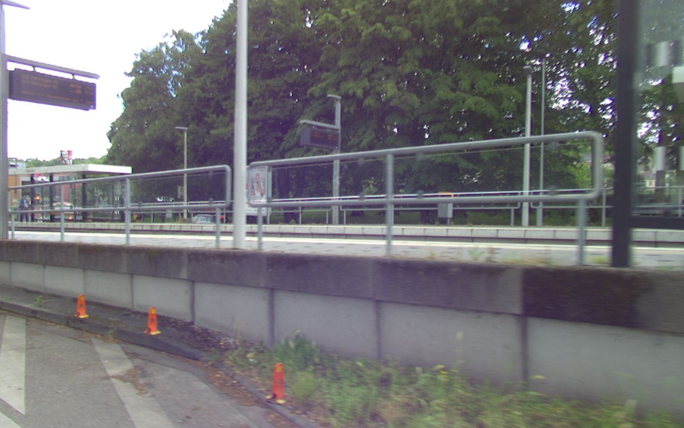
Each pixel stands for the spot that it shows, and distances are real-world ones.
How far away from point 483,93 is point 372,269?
2127 centimetres

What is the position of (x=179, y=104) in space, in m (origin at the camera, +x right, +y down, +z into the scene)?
(-10.62, -6.94, 33.58)

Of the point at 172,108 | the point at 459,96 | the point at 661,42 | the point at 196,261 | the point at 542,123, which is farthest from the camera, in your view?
the point at 172,108

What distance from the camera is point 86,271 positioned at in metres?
7.11

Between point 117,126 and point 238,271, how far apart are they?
4158cm

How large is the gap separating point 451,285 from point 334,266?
1.06m

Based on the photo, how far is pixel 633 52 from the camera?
372 centimetres

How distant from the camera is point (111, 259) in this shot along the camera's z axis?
6624mm

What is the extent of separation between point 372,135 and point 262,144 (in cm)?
711

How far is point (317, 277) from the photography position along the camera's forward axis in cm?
483

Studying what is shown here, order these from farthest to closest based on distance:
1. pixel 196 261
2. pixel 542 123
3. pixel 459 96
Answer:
pixel 542 123 → pixel 459 96 → pixel 196 261

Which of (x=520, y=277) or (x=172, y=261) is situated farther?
(x=172, y=261)

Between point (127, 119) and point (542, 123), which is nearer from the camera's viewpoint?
point (542, 123)

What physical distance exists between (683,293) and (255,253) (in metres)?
3.39

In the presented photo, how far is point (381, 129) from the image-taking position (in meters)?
27.9

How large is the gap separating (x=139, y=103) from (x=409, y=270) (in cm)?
3945

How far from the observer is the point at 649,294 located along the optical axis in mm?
3581

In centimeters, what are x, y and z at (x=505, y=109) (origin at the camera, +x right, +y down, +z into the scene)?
(662, -419, 2296)

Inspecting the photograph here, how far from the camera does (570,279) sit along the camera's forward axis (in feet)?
12.4

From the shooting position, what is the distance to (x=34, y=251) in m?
7.79

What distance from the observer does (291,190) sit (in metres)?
38.2

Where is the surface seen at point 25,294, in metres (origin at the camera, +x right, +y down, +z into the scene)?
(-5.20, 1.30, 8.14)

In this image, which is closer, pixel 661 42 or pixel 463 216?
pixel 661 42
